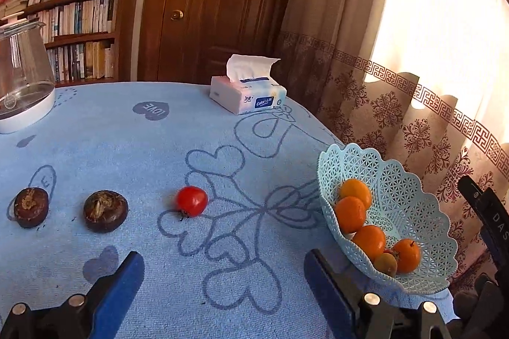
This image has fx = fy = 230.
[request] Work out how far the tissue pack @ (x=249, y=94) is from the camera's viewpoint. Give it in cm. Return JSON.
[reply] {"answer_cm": 37}
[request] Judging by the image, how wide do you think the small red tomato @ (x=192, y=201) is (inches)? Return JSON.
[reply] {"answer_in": 1}
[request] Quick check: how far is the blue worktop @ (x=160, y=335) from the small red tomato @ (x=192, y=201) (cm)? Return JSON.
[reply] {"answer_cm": 11}
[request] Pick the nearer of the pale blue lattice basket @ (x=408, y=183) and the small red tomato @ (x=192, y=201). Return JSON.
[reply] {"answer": "small red tomato"}
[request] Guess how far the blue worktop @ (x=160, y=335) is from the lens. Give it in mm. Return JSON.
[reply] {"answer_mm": 126}
